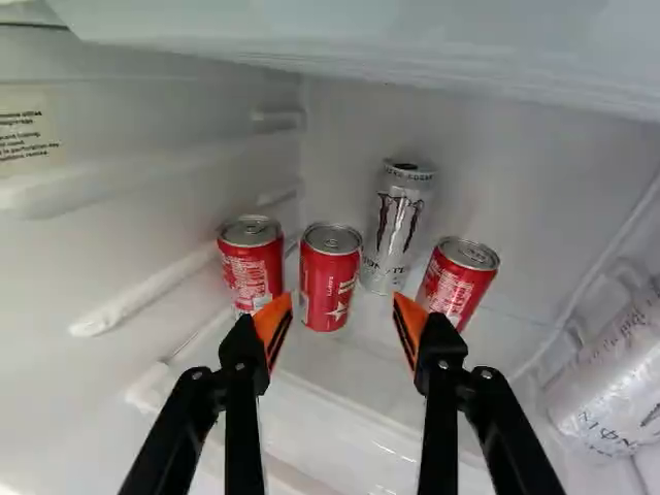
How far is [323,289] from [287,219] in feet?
0.488

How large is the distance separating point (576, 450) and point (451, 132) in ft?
0.970

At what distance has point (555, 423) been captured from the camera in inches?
7.42

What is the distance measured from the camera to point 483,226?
0.954 ft

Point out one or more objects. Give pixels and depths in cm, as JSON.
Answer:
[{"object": "fridge shelf", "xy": [345, 366], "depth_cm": 40.7}, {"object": "tall silver can", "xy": [397, 227], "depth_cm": 25.9}]

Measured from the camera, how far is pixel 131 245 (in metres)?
0.164

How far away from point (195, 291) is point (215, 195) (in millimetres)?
90

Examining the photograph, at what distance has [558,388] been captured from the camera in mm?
194

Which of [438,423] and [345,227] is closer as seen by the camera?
[438,423]

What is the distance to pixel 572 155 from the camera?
0.233 meters

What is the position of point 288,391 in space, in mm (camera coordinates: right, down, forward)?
(-78, 204, 375)

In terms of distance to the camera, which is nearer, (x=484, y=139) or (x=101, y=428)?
(x=101, y=428)

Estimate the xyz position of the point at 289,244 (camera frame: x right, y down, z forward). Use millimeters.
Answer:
(-74, -19, 359)

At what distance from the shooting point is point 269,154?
26.7 centimetres

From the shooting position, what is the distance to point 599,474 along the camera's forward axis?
0.628 feet

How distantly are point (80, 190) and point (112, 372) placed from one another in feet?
0.433

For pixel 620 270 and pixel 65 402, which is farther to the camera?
pixel 620 270

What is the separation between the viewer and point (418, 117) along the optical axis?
0.265 metres
